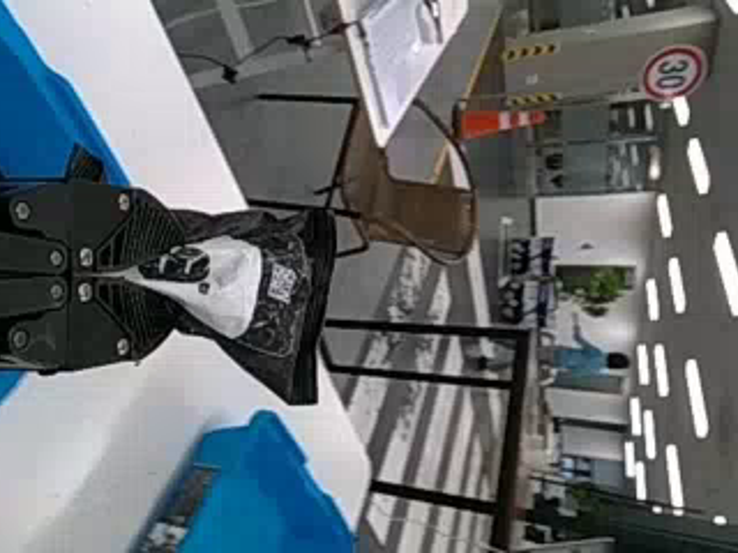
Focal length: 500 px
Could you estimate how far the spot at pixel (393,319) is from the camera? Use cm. 332 centimeters
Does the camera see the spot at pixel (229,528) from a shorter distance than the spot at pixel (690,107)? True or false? true
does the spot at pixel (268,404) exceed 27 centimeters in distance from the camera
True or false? true
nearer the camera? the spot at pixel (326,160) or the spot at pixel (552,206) the spot at pixel (326,160)
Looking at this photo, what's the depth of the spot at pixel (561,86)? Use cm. 747 centimeters
